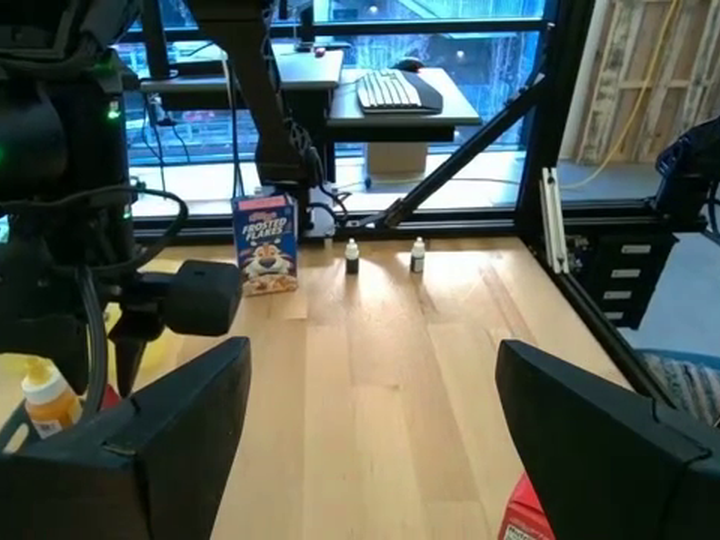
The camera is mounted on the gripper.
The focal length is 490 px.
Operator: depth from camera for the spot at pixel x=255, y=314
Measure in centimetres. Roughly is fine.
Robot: Somewhere near 59 centimetres.
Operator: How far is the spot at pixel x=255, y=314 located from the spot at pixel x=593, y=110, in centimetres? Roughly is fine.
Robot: Roughly 348 centimetres.
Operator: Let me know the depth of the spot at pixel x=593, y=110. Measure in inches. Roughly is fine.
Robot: The spot at pixel x=593, y=110 sits about 134 inches away.
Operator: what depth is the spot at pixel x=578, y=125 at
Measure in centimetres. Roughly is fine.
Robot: It's about 345 centimetres away.
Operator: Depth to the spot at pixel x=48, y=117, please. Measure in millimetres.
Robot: 211 millimetres or so.
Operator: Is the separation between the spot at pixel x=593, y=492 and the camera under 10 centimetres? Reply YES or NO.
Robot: YES
